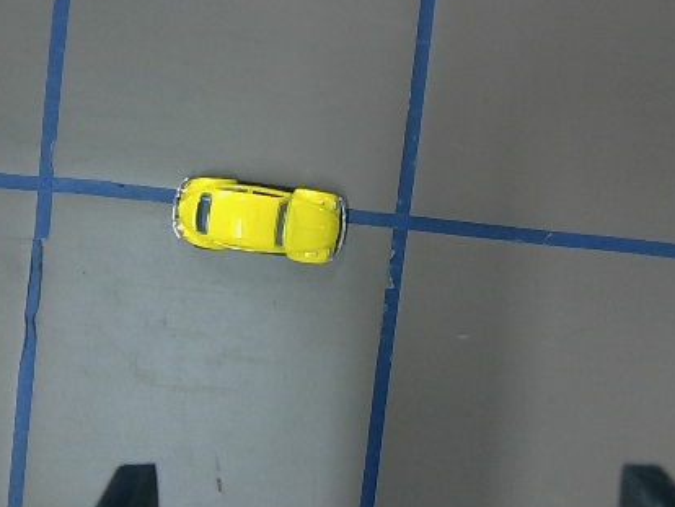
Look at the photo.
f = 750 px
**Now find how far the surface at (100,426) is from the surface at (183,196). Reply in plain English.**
Straight-line distance, the surface at (183,196) to the surface at (100,426): 17.1 cm.

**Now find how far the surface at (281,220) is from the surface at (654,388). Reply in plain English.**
Straight-line distance, the surface at (654,388) to the surface at (281,220): 28.4 cm.

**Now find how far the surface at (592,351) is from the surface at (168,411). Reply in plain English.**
Straight-line distance, the surface at (168,411) to the surface at (592,351): 29.4 cm.

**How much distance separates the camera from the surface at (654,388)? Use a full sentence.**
The distance between the camera and the surface at (654,388) comes out to 53.1 cm.

